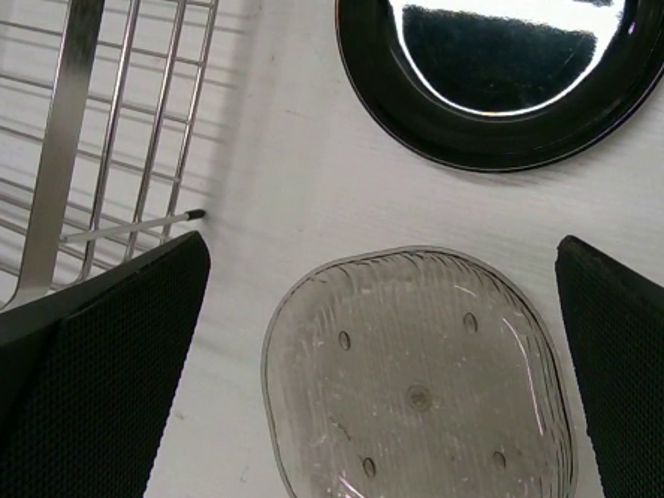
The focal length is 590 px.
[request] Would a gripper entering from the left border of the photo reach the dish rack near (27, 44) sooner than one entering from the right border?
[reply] Yes
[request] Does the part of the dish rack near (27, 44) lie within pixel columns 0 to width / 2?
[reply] Yes
